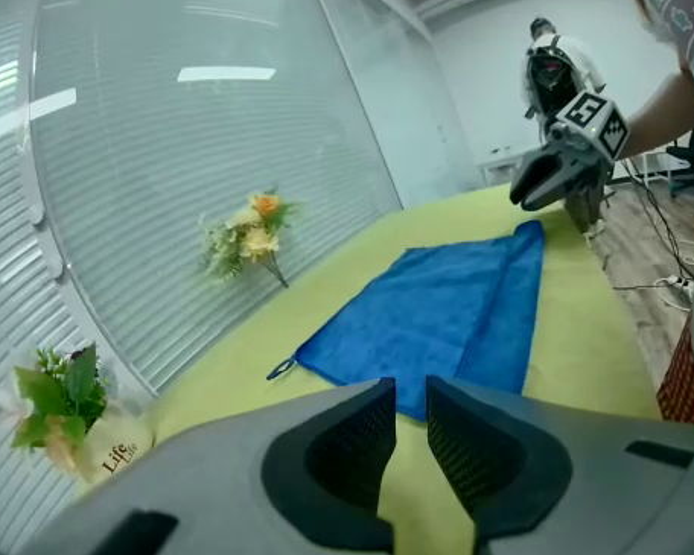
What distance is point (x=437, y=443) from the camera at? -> Its depth is about 3.5 in.
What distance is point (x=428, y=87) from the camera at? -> Its depth is about 60.0 in.
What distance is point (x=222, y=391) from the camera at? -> Its depth is about 11.7 in.
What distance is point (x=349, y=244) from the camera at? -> Its depth is about 28.5 in.
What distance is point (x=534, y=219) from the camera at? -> Its depth is about 10.9 in.
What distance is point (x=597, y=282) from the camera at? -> Its depth is about 5.3 in.
